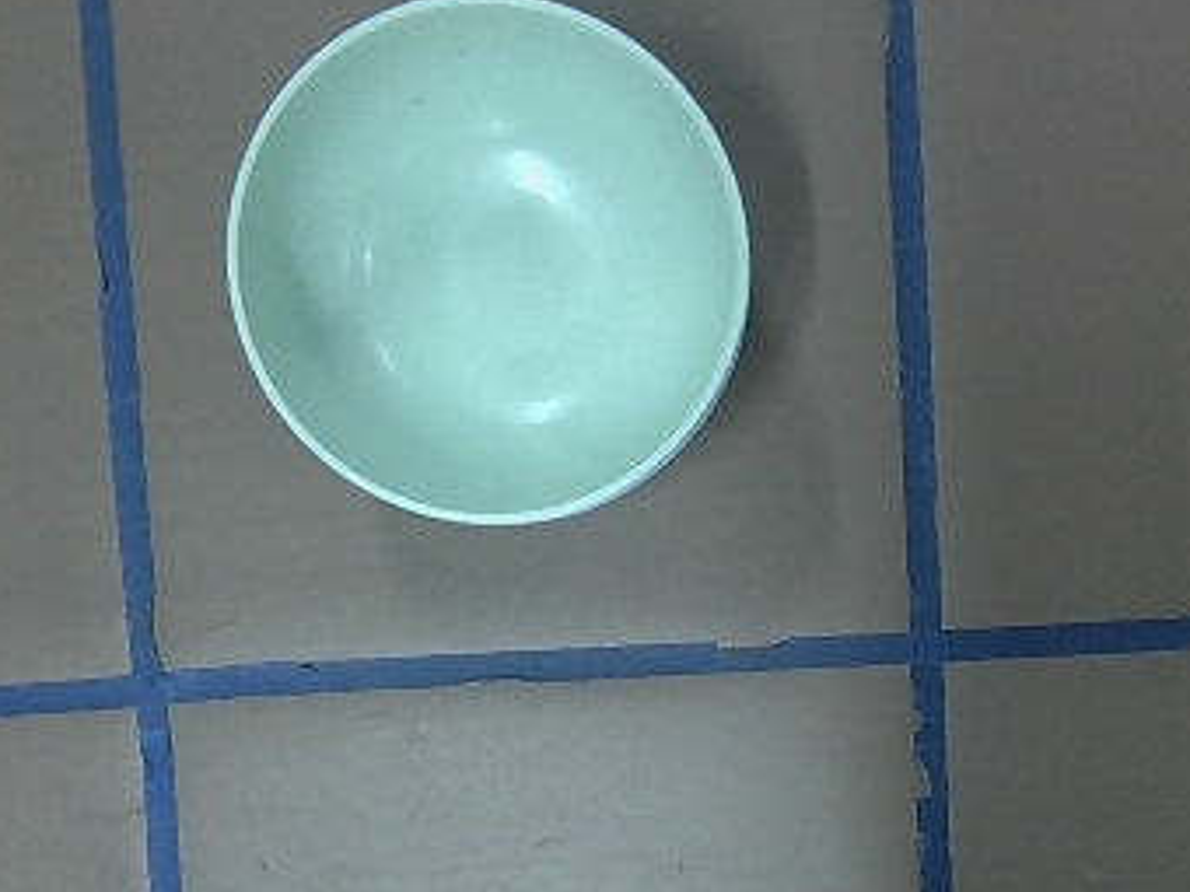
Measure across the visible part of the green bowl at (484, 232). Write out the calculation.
True size ≈ 13.9 cm
Edges: (229, 258), (747, 258)
Size in the image = 747 − 229 = 518 px
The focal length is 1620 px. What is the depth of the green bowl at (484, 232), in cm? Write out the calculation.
Depth = focal length × true size ÷ size in the image = 1620 × 13.9 ÷ 518 = 43.5 cm
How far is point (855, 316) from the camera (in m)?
0.49
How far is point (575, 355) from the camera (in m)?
0.48
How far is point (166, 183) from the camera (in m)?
0.50
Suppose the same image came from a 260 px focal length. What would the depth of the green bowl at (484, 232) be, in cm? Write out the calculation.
Depth = focal length × true size ÷ size in the image = 260 × 13.9 ÷ 518 = 7.0 cm
